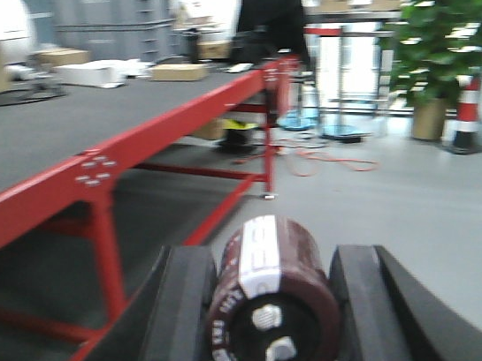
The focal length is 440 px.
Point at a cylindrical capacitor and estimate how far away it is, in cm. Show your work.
Pixel: (272, 300)
Edges: (211, 299), (336, 299)
Size in pixels = 336 − 211 = 125 px
True size ≈ 2.8 cm
Depth = focal length × true size ÷ size in pixels = 440 × 2.8 ÷ 125 = 9.9 cm
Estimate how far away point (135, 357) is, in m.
0.079
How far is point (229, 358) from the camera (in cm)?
9.5
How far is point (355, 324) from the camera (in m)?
0.089
